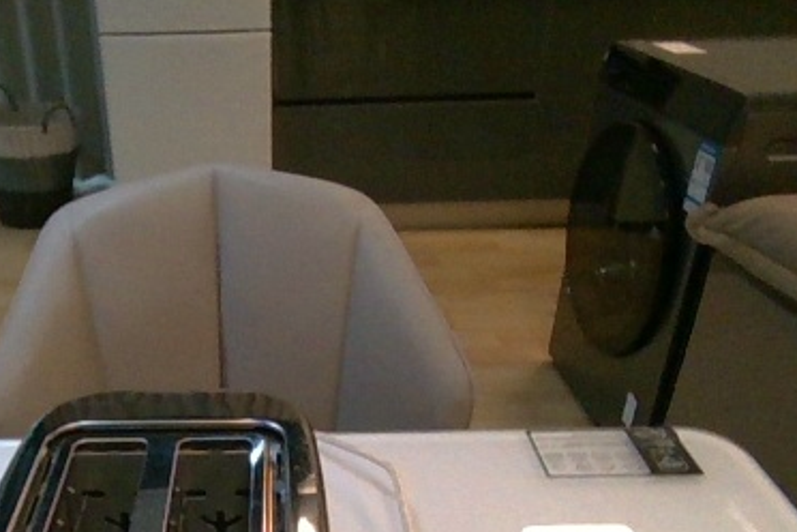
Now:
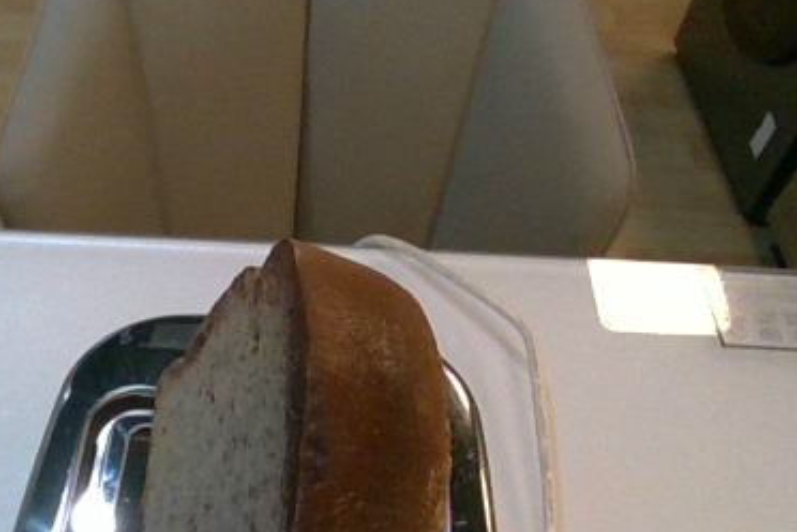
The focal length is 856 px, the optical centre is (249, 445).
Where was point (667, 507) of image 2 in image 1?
out of view
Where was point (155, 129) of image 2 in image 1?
[105, 376]
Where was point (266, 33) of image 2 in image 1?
[188, 305]
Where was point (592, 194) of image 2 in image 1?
[441, 392]
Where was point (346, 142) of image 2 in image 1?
[255, 382]
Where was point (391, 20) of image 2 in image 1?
[278, 290]
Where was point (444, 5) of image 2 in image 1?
[315, 277]
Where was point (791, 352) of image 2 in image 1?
[603, 480]
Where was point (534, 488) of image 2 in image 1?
out of view
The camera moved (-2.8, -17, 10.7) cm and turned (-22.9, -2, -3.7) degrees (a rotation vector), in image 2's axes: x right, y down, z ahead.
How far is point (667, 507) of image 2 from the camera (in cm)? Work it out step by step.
Match in image 1: out of view, so can't triangulate
Depth ≈ 49.5 cm
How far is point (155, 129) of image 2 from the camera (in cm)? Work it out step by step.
Match in image 1: (105, 376)
Lens distortion: small
Corrected for the turn = (105, 376) rotated by (22.9, 2, 3.7) degrees = (137, -9)
Disparity in y = -9 - 129 = -138 px
Pixels from centre = -9 - 445 = -454 px
Depth = (focal length × move down - pixels from centre × move ahead) / disparity = (856 × (-17) - (-454) × 10.7) / (-138) = (-14552 - (-4857.8)) / (-138) = -9694.2 / (-138) = 70.2 cm
